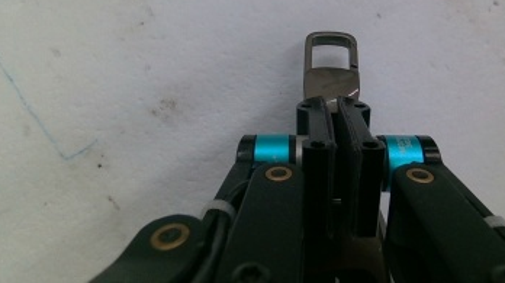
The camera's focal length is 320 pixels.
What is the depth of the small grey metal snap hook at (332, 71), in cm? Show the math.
Physical size ≈ 2.0 cm
Edge pixels: (305, 71), (357, 71)
Size in the image = 357 - 305 = 52 px
Distance from the camera = focal length * physical size / size in the image = 320 * 2.0 / 52 = 12.3 cm
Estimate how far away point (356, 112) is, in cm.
9.4
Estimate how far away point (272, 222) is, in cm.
5.8
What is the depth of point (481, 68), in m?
0.153
